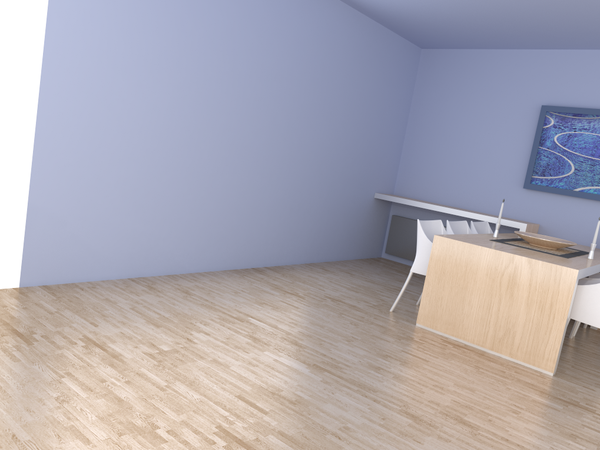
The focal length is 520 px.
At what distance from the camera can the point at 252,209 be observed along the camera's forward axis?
15.9ft

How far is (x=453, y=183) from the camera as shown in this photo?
20.6ft

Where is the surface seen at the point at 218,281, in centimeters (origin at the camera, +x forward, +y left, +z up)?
(431, 68, -47)

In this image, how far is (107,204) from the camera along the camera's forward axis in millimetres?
3704

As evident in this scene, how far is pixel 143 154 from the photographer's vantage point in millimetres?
3841

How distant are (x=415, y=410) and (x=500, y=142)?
4.20m

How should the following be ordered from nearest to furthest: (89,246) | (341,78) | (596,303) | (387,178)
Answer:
1. (596,303)
2. (89,246)
3. (341,78)
4. (387,178)

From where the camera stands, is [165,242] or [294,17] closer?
[165,242]

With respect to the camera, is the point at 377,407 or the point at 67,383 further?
the point at 377,407

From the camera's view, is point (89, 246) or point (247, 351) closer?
point (247, 351)

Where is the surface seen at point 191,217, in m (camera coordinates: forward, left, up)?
(4.31, 0.90, 0.07)

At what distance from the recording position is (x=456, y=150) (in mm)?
6258

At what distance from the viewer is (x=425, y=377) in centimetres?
301

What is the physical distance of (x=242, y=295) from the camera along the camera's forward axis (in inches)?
159

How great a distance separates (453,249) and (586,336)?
177cm

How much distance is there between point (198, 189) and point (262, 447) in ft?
8.67

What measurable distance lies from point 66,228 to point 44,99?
0.85 metres

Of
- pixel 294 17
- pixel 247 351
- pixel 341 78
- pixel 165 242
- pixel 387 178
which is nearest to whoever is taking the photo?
pixel 247 351

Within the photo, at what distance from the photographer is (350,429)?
7.49 feet

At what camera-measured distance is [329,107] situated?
539 centimetres

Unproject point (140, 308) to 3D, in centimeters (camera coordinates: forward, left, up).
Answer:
(335, 102, -54)

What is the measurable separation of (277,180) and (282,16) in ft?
4.84

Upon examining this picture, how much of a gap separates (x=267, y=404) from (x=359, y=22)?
4332 mm
